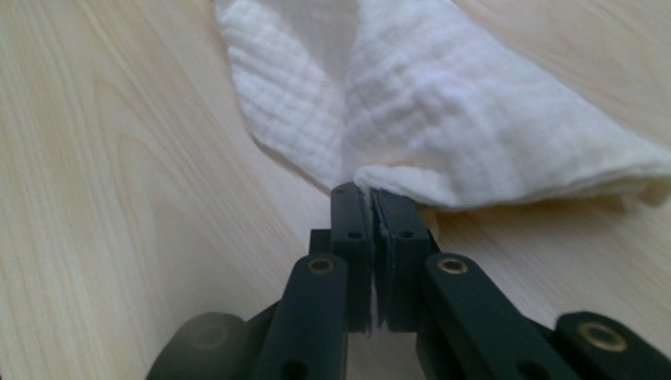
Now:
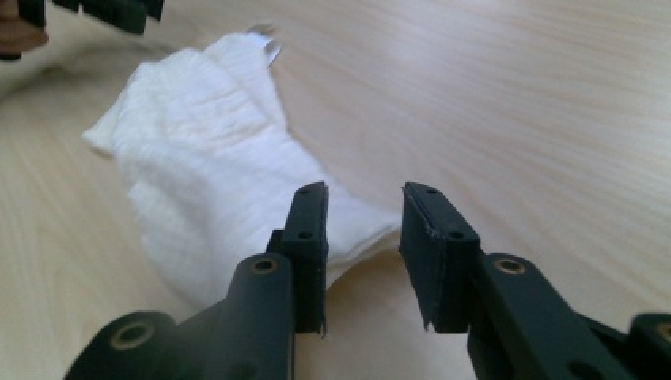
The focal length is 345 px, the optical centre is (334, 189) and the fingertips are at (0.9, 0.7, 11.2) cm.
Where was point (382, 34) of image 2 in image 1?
out of view
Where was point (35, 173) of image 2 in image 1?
[87, 9]
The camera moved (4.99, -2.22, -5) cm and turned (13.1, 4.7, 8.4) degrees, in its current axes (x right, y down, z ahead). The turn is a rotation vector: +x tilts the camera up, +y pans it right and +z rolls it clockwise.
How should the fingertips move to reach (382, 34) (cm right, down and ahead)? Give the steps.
Same point in image 1: out of view, so can't triangulate
Depth by eye: about 27.8 cm
Right of the camera = (x - centre x) * depth / focal length = (382 - 334) * 27.8 / 345 = 3.9 cm
Down from the camera = (y - centre y) * depth / focal length = (34 - 189) * 27.8 / 345 = -12.5 cm
Offset = (right, down, depth) - fingertips = (3.9, -12.5, 27.8) - (0.9, 0.7, 11.2) = (3.0, -13.2, 16.6) cm
Would the fingertips close on that exact spot? no
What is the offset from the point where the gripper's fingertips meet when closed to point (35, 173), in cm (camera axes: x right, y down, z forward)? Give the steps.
Same point in image 1: (87, 9)
Lens distortion: small
With the camera's turn undone = (87, 9) rotated by (-13.1, -4.7, -8.4) degrees = (45, 130)
Shift in y = 130 - 173 = -43 px
Pixels from centre = 130 - 189 = -59 px
Depth = (focal length * move down - pixels from centre * move ahead) / shift = (345 * (-2.22) - (-59) * (-5)) / (-43) = (-765.9 - 295) / (-43) = -1060.9 / (-43) = 24.7 cm
Right of the camera: about -21.7 cm
Down from the camera: about -1.2 cm
Offset = (right, down, depth) - fingertips = (-21.7, -1.2, 24.7) - (0.9, 0.7, 11.2) = (-22.6, -1.9, 13.5) cm
Would the fingertips close on that exact spot? no
